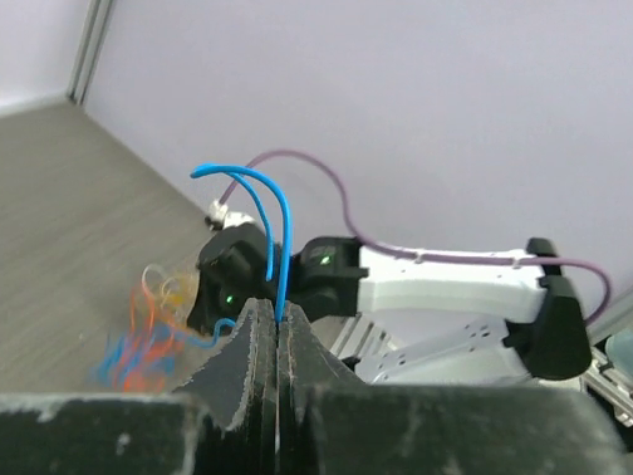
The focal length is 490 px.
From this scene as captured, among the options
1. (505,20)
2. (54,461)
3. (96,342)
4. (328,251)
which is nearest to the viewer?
(54,461)

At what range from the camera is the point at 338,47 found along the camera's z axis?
0.783 meters

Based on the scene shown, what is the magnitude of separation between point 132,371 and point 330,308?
1.030ft

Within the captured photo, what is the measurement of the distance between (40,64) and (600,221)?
981mm

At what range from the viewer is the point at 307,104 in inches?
33.02

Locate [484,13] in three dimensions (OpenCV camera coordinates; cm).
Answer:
(22.9, -30.7, 69.3)

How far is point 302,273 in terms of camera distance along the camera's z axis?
1.637 ft

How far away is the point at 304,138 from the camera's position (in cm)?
86.4

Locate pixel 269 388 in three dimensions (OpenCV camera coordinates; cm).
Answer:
(-0.8, 2.5, 8.2)

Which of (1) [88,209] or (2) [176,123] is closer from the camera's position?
(1) [88,209]

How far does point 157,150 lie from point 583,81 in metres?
0.747

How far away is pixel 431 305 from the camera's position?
50.8cm

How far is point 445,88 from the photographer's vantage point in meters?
0.750

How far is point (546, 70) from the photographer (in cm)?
69.3

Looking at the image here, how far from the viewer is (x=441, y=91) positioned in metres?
0.753

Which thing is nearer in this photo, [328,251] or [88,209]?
[328,251]

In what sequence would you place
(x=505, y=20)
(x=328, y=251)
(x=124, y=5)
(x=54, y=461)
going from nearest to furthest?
1. (x=54, y=461)
2. (x=328, y=251)
3. (x=505, y=20)
4. (x=124, y=5)

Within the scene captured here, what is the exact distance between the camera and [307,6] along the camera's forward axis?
775 millimetres

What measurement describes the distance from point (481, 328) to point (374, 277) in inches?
6.33

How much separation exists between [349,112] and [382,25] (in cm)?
13.9

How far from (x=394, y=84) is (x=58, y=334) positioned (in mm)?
602

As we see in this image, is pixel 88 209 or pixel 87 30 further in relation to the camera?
pixel 87 30

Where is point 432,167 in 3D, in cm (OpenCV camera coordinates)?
(18.4, -11.1, 80.3)
